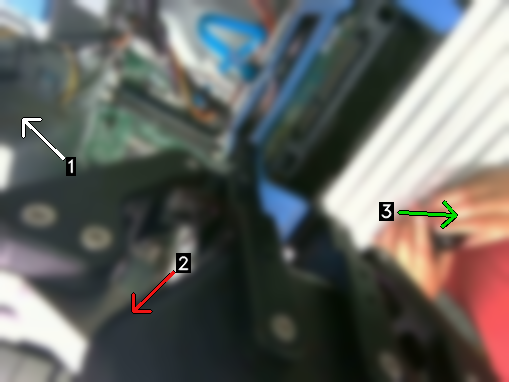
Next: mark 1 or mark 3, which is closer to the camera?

mark 1

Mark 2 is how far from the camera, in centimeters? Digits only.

6.3

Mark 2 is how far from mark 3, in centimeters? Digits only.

46.6

